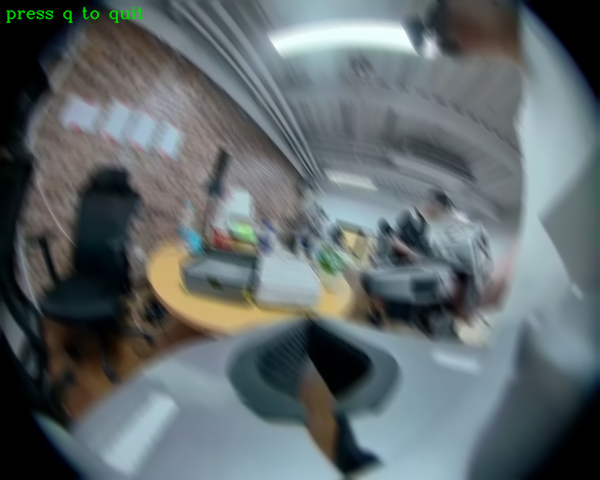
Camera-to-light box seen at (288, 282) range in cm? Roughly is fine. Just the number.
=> 38
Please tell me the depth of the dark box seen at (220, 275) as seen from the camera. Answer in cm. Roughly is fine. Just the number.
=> 35
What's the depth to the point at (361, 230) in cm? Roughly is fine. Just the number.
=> 362
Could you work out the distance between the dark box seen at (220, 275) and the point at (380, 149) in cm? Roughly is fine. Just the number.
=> 281
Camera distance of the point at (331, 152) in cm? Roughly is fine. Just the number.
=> 250
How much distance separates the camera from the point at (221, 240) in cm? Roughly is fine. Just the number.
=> 61
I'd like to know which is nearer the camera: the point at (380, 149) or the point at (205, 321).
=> point at (205, 321)
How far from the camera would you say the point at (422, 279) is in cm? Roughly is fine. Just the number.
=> 10
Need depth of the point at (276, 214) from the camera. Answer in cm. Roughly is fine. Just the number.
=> 290
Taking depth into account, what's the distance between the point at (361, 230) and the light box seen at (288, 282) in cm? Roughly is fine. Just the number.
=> 364
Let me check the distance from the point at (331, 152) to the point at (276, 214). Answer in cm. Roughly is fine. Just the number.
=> 169
